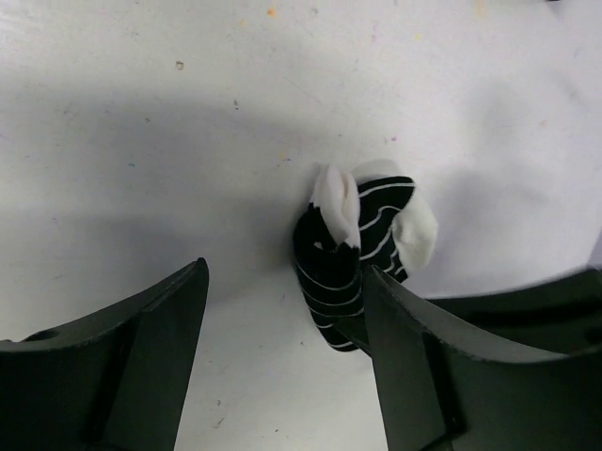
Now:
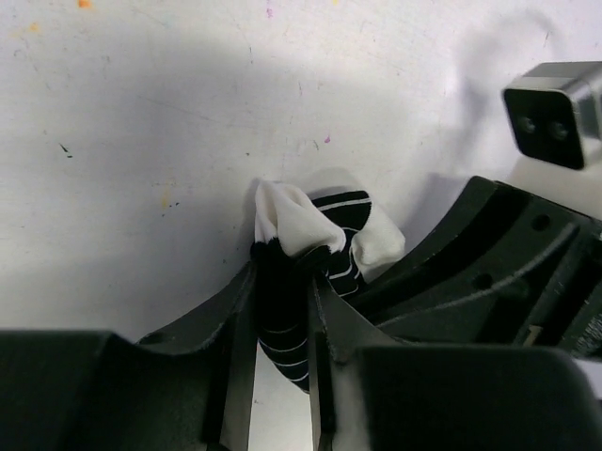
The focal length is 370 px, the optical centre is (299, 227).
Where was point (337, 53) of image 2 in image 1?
[411, 74]
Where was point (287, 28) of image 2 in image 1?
[382, 50]
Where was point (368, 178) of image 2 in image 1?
[417, 174]
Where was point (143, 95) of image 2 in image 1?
[287, 77]
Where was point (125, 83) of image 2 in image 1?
[279, 67]
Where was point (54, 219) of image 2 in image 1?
[216, 149]
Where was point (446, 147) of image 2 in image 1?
[478, 167]
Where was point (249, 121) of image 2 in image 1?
[346, 111]
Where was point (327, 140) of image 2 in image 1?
[394, 138]
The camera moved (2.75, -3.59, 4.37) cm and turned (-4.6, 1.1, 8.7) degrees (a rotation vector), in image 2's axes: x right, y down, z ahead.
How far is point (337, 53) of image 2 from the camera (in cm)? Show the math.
Same point in image 1: (411, 74)
Lens distortion: small
Corrected for the turn = (411, 74) rotated by (4.6, -1.1, -8.7) degrees = (380, 23)
Shift in x = 380 - 337 = 43 px
Pixels from centre = 380 - 299 = 81 px
Depth = (focal length * move right - pixels from centre * move ahead) / shift = (370 * 2.75 - 81 * 4.37) / 43 = (1017.5 - 353.97) / 43 = 663.53 / 43 = 15.4 cm
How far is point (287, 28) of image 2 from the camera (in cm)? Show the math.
Same point in image 1: (382, 50)
Lens distortion: small
Corrected for the turn = (382, 50) rotated by (4.6, -1.1, -8.7) degrees = (347, 2)
Shift in x = 347 - 287 = 60 px
Pixels from centre = 347 - 299 = 48 px
Depth = (focal length * move right - pixels from centre * move ahead) / shift = (370 * 2.75 - 48 * 4.37) / 60 = (1017.5 - 209.76) / 60 = 807.74 / 60 = 13.5 cm
